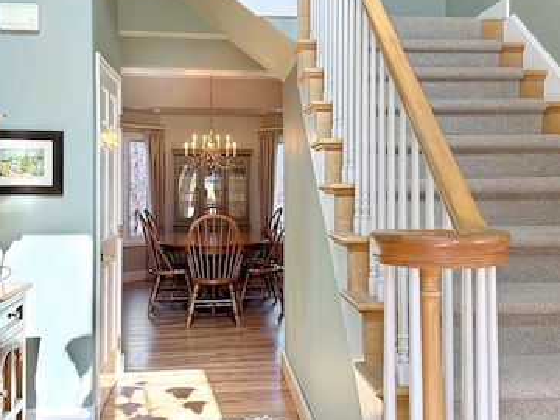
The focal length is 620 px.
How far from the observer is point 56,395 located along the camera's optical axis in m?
3.42

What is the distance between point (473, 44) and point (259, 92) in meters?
5.31

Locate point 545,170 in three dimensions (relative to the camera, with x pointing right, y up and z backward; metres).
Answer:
(1.23, 0.18, -2.79)

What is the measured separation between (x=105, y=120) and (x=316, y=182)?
5.87 feet

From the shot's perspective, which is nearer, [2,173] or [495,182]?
[495,182]

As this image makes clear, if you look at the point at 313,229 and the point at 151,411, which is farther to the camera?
the point at 151,411

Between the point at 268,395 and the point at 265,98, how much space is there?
5332mm

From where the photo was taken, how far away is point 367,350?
1.90 metres

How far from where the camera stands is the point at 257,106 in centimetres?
859

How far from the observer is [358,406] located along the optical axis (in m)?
1.99

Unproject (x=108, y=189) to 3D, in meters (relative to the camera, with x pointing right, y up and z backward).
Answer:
(-1.10, 0.14, -4.03)

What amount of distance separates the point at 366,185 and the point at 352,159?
0.24 metres

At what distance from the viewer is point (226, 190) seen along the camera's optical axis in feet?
31.2

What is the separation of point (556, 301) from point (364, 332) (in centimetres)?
67

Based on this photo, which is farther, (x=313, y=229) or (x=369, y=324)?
(x=313, y=229)

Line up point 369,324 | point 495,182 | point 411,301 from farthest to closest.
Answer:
1. point 495,182
2. point 369,324
3. point 411,301

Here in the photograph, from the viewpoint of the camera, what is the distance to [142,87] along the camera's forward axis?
8237 mm

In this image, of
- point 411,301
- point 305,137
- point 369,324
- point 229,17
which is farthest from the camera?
point 229,17

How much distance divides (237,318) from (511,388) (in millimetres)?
4253

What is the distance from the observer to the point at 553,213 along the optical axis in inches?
101

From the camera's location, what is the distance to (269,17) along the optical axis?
323cm

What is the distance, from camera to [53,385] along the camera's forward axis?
342cm

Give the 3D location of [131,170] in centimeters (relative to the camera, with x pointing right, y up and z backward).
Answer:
(-215, 59, -905)
